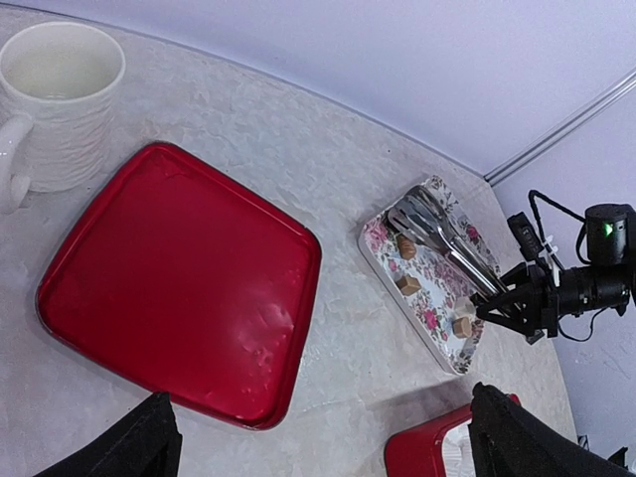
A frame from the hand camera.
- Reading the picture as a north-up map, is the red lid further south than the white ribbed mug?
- Yes
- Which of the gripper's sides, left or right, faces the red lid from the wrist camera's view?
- Left
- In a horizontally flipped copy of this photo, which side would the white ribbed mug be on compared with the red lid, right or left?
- Right
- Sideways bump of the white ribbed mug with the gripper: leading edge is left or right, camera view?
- Left
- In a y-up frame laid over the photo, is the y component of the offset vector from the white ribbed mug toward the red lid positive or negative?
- Negative
